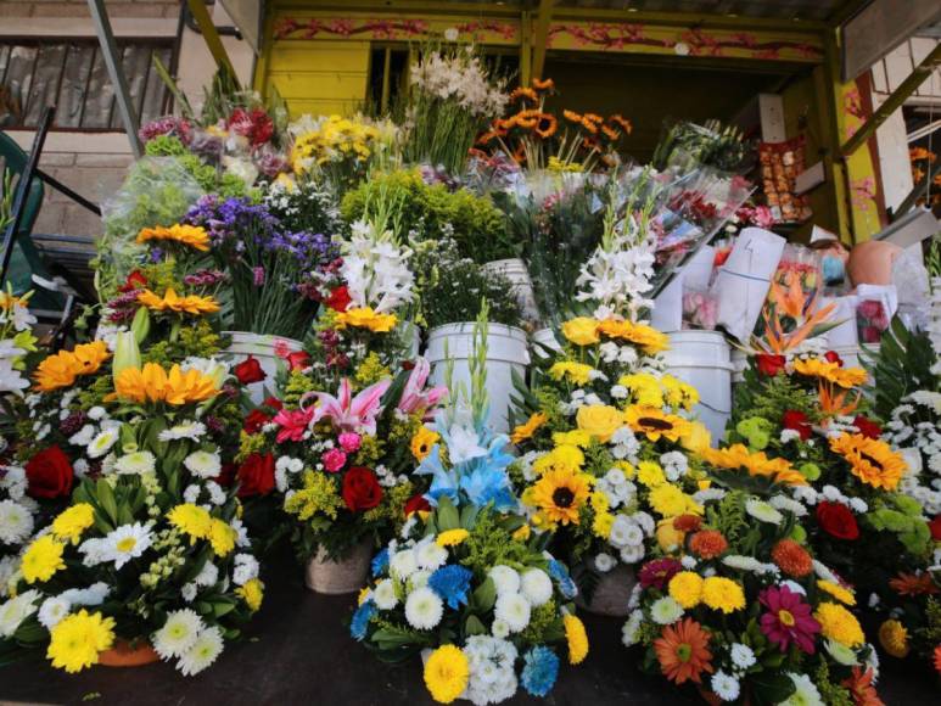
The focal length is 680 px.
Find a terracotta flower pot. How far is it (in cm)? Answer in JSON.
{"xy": [339, 571], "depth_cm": 133.2}
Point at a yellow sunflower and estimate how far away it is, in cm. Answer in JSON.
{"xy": [871, 460], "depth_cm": 136.6}
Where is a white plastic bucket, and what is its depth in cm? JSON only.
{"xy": [704, 375], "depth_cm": 177.3}
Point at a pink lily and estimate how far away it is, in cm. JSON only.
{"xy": [351, 407], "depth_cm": 128.4}
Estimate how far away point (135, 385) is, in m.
1.227
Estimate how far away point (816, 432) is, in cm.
143.7
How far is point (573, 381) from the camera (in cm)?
143.9
